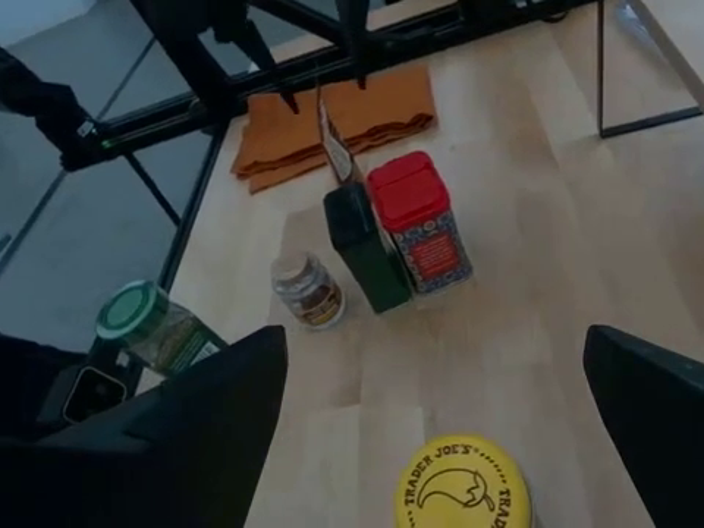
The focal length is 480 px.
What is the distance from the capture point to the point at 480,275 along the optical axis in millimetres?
352

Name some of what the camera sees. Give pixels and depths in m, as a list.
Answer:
- yellow-lidded jar (456, 481): 0.166 m

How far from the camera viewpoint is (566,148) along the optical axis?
397mm

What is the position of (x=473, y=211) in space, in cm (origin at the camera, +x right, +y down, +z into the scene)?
(10.2, -4.4, 39.4)

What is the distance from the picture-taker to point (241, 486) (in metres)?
0.085

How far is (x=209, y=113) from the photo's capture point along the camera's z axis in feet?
2.209

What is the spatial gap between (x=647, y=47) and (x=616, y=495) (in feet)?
1.375

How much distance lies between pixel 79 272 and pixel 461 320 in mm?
2326

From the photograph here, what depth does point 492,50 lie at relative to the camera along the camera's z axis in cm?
53.8

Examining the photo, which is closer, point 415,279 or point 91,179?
point 415,279

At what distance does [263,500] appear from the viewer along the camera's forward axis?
0.308 m

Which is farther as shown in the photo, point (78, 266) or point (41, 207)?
point (41, 207)

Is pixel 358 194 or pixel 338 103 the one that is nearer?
pixel 358 194

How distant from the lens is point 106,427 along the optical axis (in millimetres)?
64

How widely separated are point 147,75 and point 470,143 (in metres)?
3.432

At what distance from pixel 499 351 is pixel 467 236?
0.352ft

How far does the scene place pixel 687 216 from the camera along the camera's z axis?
0.315 meters

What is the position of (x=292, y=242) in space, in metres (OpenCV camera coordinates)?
(-0.055, -0.020, 0.458)
